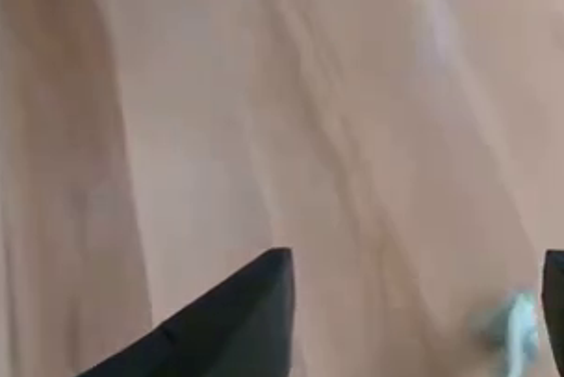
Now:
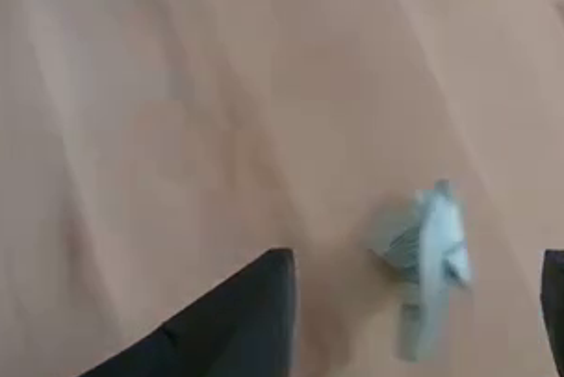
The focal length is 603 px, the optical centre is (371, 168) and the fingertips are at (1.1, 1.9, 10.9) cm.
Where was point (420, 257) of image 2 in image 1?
[508, 334]
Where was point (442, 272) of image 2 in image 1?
[523, 344]
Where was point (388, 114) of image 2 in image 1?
[487, 235]
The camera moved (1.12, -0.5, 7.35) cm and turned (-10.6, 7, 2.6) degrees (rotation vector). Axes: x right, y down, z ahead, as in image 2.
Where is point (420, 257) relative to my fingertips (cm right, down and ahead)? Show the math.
Same point in image 1: (508, 334)
Lens distortion: small
With the camera's turn undone = (508, 334) rotated by (10.6, -7, -2.6) degrees = (434, 212)
Parallax in y = 212 - 257 = -45 px
Pixels from centre = 212 - 168 = 44 px
Depth = (focal length * move down - pixels from centre * move ahead) / parallax = (603 * (-0.5) - 44 * 7.35) / (-45) = (-301.5 - 323.4) / (-45) = -624.9 / (-45) = 13.9 cm
Right of the camera = (x - centre x) * depth / focal length = (420 - 371) * 13.9 / 603 = 1.1 cm
Down from the camera = (y - centre y) * depth / focal length = (257 - 168) * 13.9 / 603 = 2.1 cm
From the fingertips = (right, down, depth) - fingertips = (1.1, 2.1, 13.9) - (1.1, 1.9, 10.9) = (0.0, 0.2, 3.0) cm
Is that point where the fingertips would close? no
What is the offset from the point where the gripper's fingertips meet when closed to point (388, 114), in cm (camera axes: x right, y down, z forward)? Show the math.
Same point in image 1: (487, 235)
Lens distortion: small
With the camera's turn undone = (487, 235) rotated by (10.6, -7, -2.6) degrees = (412, 119)
Parallax in x = 412 - 388 = 24 px
Pixels from centre = 412 - 371 = 41 px
Depth = (focal length * move right - pixels from centre * move ahead) / parallax = (603 * 1.12 - 41 * 7.35) / 24 = (675.36 - 301.35) / 24 = 374.01 / 24 = 15.6 cm
Right of the camera = (x - centre x) * depth / focal length = (388 - 371) * 15.6 / 603 = 0.4 cm
Down from the camera = (y - centre y) * depth / focal length = (114 - 168) * 15.6 / 603 = -1.4 cm
From the fingertips = (right, down, depth) - fingertips = (0.4, -1.4, 15.6) - (1.1, 1.9, 10.9) = (-0.7, -3.3, 4.7) cm
Is that point where the fingertips would close? no
